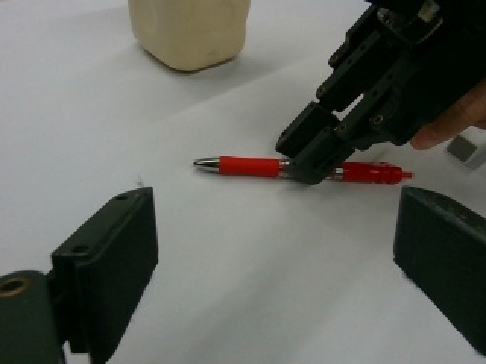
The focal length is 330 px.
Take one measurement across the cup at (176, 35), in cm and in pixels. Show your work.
Real size ≈ 9.7 cm
Opposite edges: (134, 35), (245, 35)
Size in pixels = 245 - 134 = 111 px
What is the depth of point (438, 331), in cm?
16.2
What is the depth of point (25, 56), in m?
0.27
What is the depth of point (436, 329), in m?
0.16
